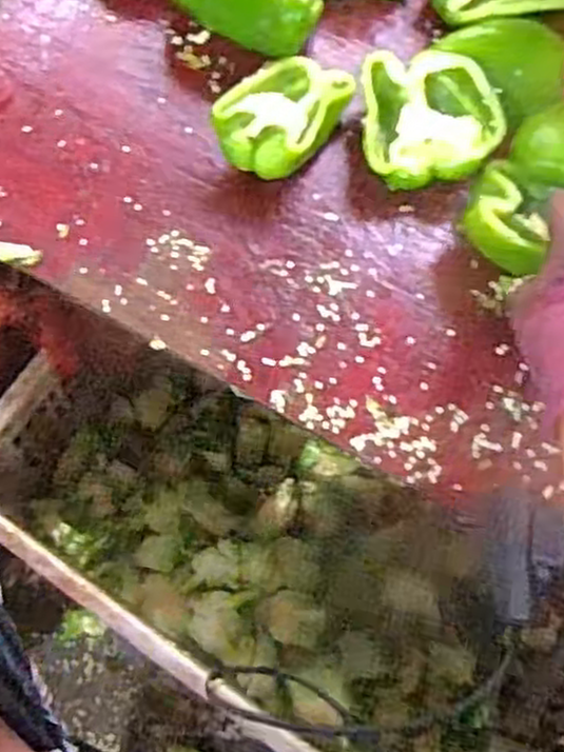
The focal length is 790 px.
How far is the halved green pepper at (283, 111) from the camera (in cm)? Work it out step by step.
Edges: (240, 172), (342, 70)
True size ~ 10.4 cm
Size in pixels = sqrt((342 - 240)**2 + (172 - 70)**2) = 144 px
Depth = focal length * true size / size in pixels = 790 * 10.4 / 144 = 57.1 cm
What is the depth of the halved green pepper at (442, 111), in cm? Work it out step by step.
Edges: (360, 121), (507, 121)
True size ~ 10.7 cm
Size in pixels = 507 - 360 = 147 px
Depth = focal length * true size / size in pixels = 790 * 10.7 / 147 = 57.5 cm
